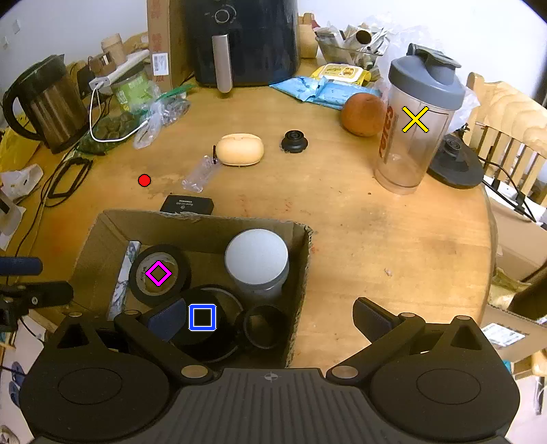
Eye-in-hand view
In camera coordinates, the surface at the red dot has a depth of 0.378 meters.
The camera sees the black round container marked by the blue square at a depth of 0.204 meters.
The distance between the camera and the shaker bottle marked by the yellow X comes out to 0.225 meters.
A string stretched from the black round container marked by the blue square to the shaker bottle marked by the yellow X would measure 0.292 meters.
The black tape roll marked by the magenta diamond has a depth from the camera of 0.275 meters.
